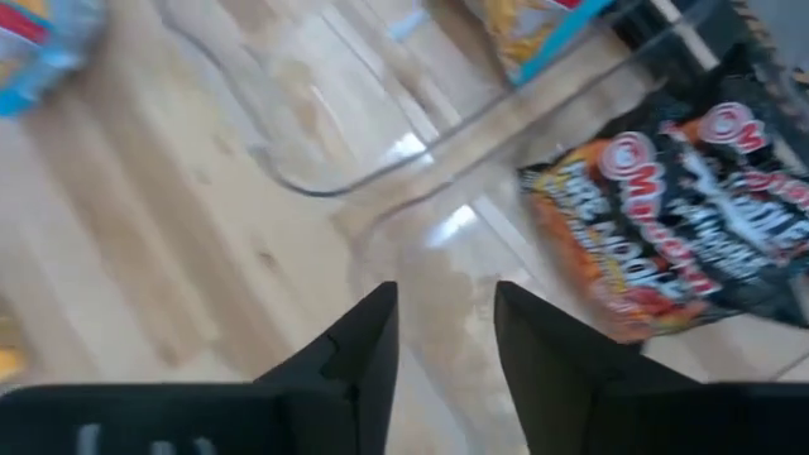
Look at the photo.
Q1. Should you shift left or right to be lined up with the dark packet at x=683, y=226?
A1. right

